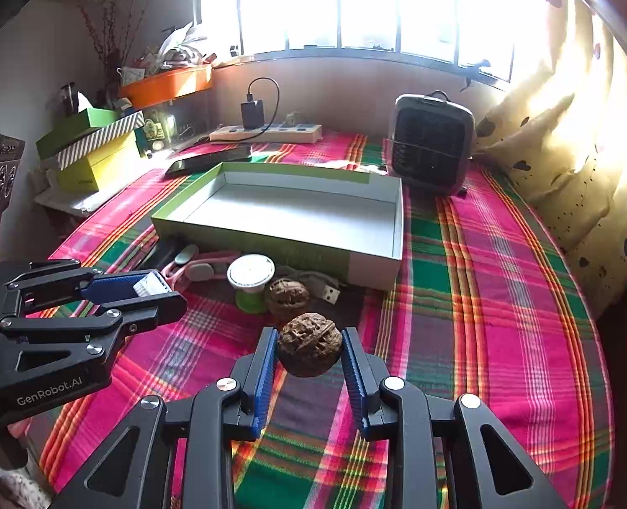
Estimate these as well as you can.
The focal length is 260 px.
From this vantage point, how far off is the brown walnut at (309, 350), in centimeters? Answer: 10.3 cm.
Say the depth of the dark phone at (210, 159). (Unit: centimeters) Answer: Looks like 42.1 cm.
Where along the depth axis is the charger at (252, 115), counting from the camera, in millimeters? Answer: About 503 mm.
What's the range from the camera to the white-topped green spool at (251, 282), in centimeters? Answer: Looks like 16.8 cm.
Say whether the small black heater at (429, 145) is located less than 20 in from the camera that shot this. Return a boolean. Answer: True
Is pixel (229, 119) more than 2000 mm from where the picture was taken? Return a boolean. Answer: False
